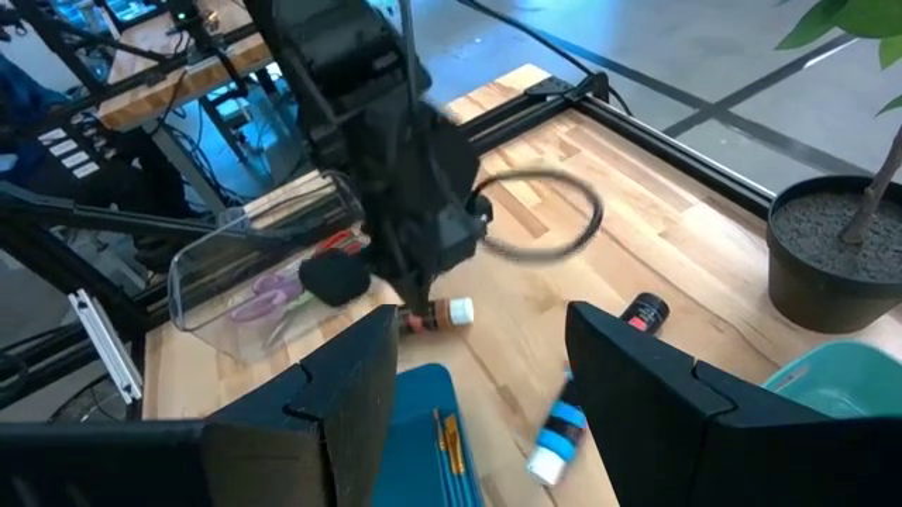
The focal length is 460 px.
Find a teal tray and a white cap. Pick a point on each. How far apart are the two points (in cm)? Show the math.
Teal tray: at (843, 379), depth ≈ 35.8 cm
White cap: at (546, 465), depth ≈ 37.4 cm
Gap across the image ≈ 24.3 cm
Depth gap = 37.4 - 35.8 = 1.6 cm
Straight-line distance = √(gap across the image² + depth gap²) = √(24.3² + 1.6²) = 24.4 cm
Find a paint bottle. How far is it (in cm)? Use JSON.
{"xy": [646, 311], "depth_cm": 43.1}
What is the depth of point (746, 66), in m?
2.091
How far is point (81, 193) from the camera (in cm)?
152.7
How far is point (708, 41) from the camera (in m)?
2.315
